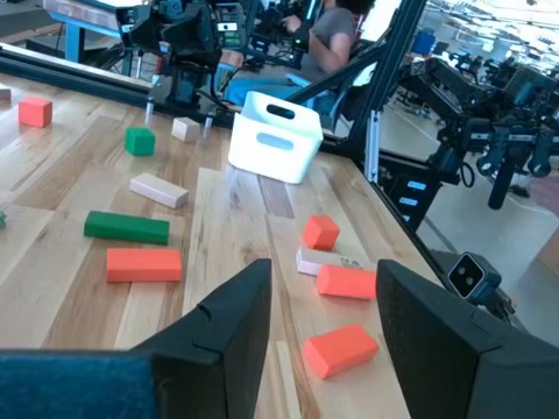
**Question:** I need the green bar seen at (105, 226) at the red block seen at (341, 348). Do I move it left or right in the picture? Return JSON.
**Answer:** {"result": "right"}

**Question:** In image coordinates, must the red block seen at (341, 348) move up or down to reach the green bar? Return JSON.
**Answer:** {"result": "up"}

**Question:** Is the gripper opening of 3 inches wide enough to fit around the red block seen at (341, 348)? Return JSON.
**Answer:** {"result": true}

